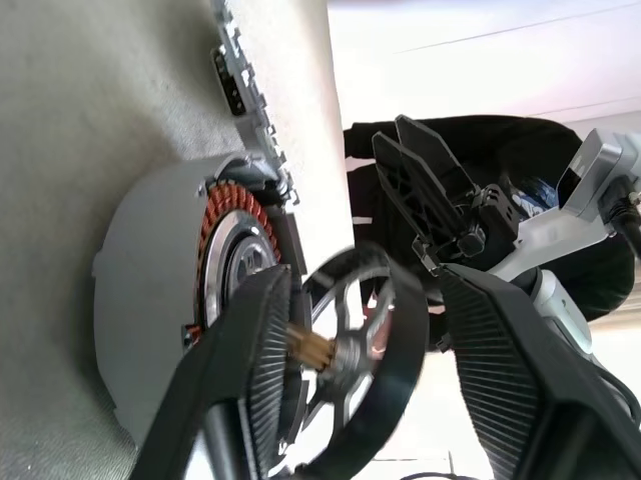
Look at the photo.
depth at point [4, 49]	7.8 cm
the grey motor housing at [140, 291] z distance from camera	8.4 cm
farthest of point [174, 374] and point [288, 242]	point [288, 242]
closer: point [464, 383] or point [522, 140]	point [464, 383]
